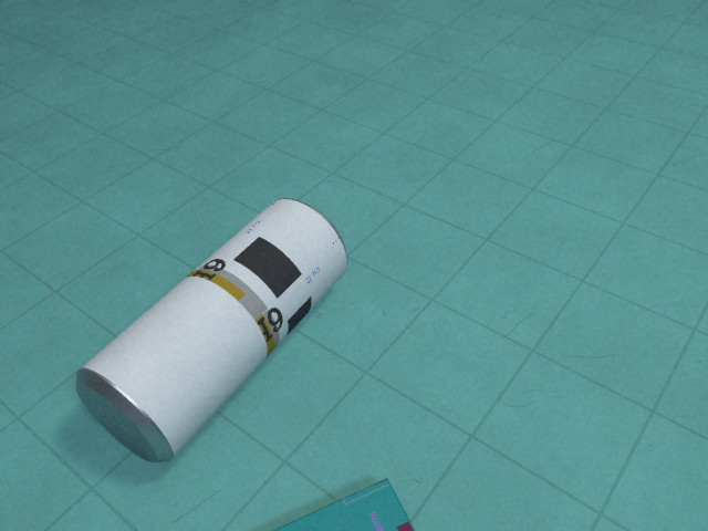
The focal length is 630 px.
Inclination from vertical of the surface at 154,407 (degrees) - 41°
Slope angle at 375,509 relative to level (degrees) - 0°
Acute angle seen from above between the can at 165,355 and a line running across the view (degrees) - 56°
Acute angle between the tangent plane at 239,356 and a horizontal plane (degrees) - 74°
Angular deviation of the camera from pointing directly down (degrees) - 46°
